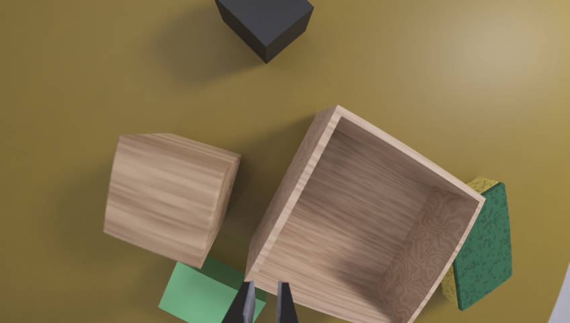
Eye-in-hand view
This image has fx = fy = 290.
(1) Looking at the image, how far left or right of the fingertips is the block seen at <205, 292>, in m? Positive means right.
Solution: -0.046
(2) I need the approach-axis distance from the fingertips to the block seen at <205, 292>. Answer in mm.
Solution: 46
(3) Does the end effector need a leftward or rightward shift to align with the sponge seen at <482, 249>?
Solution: right
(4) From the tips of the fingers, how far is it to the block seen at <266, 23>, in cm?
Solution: 14.1
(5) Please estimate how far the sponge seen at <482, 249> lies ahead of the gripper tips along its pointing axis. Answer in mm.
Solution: 54
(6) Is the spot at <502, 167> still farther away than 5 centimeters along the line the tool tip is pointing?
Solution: yes
